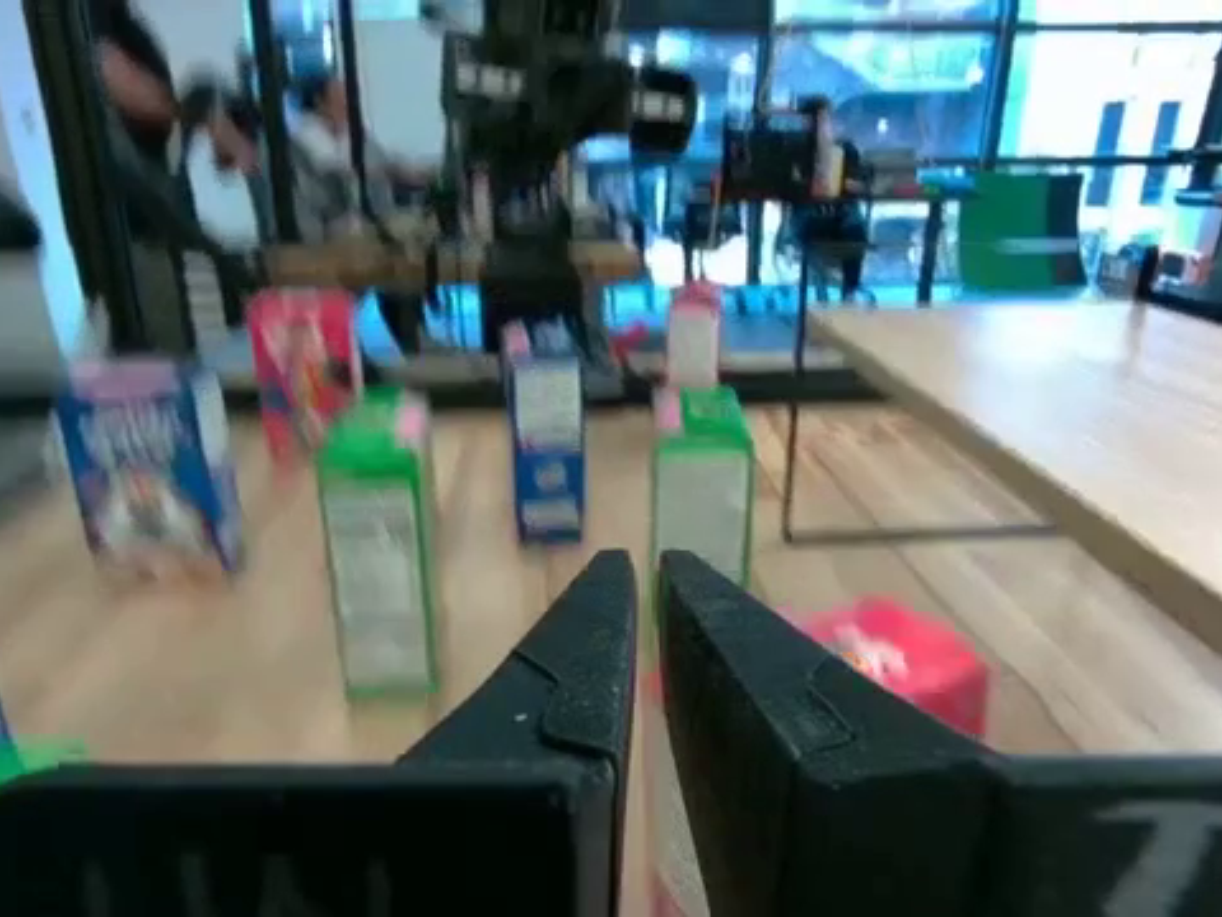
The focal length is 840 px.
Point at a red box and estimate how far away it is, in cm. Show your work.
Location: (301, 319)
Edges: (257, 379), (359, 368)
Apparent size = sqrt((359 - 257)^2 + (379 - 368)^2) = 103 px
Real size: about 7.5 cm
Depth = focal length * real size / apparent size = 840 * 7.5 / 103 = 61.2 cm
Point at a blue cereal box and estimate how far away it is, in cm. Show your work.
Location: (138, 408)
Edges: (134, 361), (164, 572)
Apparent size = sqrt((164 - 134)^2 + (572 - 361)^2) = 213 px
Real size: about 11.2 cm
Depth = focal length * real size / apparent size = 840 * 11.2 / 213 = 44.2 cm
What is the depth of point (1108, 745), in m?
0.311
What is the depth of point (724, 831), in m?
0.078
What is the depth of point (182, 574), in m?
0.425
